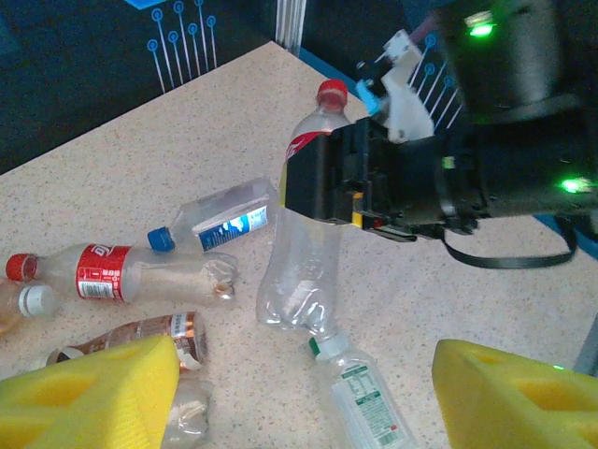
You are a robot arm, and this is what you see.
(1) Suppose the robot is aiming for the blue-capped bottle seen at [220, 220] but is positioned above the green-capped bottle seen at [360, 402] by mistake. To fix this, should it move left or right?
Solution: left
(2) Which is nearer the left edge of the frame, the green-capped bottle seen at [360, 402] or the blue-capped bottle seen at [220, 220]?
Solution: the blue-capped bottle
